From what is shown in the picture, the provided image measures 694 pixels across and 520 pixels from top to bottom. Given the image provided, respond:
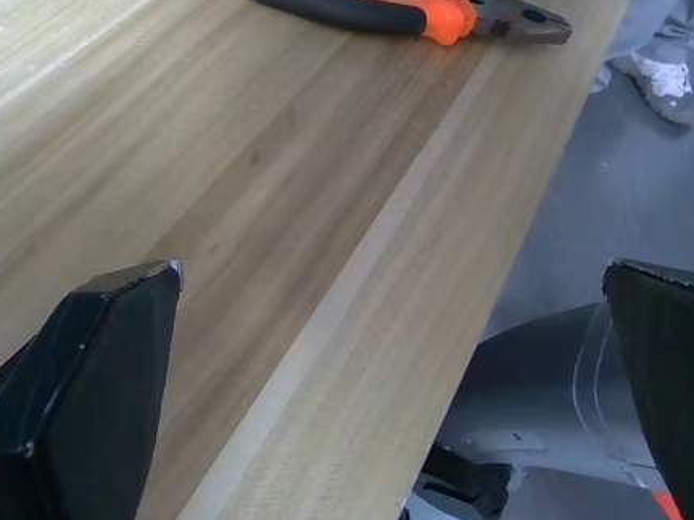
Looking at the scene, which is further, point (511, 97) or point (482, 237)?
point (511, 97)

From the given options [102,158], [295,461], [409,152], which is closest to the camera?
[295,461]

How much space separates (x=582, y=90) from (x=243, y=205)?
188mm

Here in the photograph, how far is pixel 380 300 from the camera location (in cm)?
22.5

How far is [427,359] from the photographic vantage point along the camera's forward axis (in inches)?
8.61

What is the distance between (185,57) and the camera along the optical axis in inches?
10.20

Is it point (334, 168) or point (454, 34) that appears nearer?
point (334, 168)

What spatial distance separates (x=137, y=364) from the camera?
8.3 centimetres

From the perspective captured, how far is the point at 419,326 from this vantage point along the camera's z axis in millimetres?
224

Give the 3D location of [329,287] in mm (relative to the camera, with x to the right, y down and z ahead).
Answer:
(-6, 9, 223)

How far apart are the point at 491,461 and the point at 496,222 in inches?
11.48

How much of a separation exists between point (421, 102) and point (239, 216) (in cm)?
10.4

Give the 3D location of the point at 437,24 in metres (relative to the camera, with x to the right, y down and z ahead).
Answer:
(0.043, -0.111, 0.295)

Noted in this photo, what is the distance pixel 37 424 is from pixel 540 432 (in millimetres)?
400

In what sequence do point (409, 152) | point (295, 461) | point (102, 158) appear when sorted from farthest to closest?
1. point (409, 152)
2. point (102, 158)
3. point (295, 461)

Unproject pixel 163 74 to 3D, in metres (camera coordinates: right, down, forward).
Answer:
(-0.074, -0.074, 0.251)

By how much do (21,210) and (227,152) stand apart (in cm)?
7.4

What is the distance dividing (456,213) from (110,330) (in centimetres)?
19.4

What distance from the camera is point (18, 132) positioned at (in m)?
0.221

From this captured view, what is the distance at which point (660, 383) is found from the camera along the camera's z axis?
0.088 metres

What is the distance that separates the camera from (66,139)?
225mm

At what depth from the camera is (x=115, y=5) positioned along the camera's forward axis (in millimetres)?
264

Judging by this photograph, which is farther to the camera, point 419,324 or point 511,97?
point 511,97
